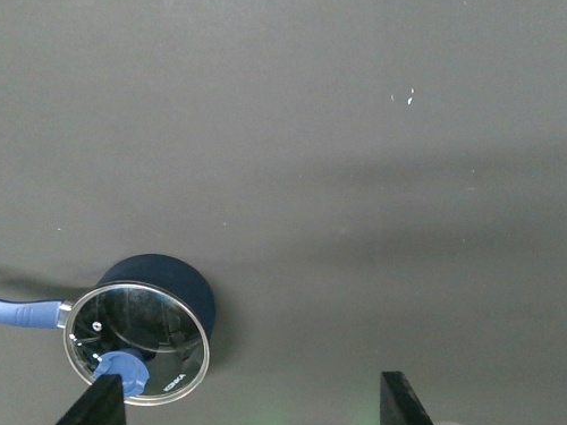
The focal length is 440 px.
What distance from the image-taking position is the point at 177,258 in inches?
22.01

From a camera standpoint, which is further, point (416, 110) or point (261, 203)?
point (261, 203)

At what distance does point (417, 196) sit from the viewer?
51.8 cm

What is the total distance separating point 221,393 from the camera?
63.3cm

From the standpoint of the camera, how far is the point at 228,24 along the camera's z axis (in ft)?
1.516

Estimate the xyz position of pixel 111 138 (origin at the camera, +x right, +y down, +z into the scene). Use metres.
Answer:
(-0.198, -0.084, 0.508)

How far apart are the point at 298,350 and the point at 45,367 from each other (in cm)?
37.2

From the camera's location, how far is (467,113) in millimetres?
483

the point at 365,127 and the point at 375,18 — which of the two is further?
the point at 365,127

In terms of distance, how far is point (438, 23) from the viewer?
454 millimetres

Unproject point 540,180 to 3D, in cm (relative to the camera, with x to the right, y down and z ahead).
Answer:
(29.5, -3.6, 50.6)

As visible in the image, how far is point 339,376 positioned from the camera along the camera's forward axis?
0.613m

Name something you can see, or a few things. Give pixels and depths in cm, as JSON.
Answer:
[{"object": "blue pot", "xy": [142, 332], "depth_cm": 51.2}]

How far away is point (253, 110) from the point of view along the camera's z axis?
1.611ft

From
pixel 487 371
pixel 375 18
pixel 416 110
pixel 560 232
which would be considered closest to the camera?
pixel 375 18

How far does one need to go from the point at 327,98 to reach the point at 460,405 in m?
0.476

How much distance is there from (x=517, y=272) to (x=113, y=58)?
1.765ft

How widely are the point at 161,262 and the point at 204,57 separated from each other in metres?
0.249
